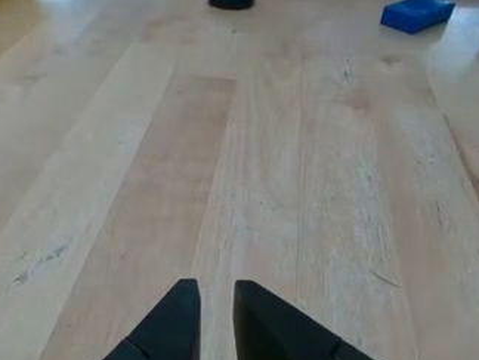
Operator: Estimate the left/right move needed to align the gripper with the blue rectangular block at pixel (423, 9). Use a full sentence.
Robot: The side offset from the fingertips to the blue rectangular block at pixel (423, 9) works out to 21.6 centimetres to the right.
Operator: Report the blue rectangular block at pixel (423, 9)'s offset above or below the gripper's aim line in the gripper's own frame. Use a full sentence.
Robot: To bring the jaws onto the blue rectangular block at pixel (423, 9) vertically in the wrist view, the gripper should travel 8.1 centimetres up.
